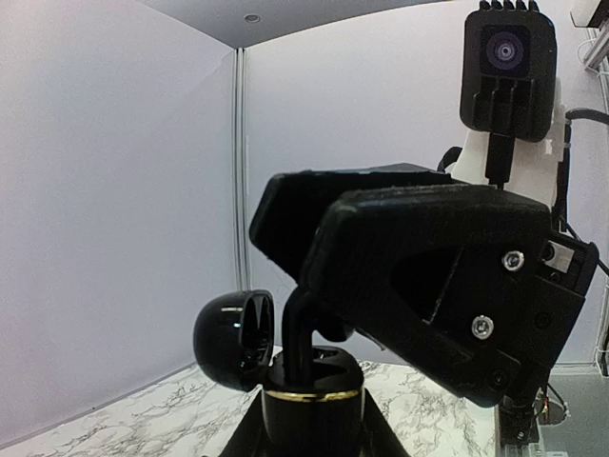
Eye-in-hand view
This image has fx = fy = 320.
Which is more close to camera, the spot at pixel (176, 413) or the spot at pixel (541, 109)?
the spot at pixel (541, 109)

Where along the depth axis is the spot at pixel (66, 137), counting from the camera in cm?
about 49.4 cm

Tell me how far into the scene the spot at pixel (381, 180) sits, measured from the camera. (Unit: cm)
about 8.3 cm

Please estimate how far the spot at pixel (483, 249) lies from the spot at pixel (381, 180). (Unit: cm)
about 3.7 cm

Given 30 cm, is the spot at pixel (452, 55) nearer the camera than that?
no

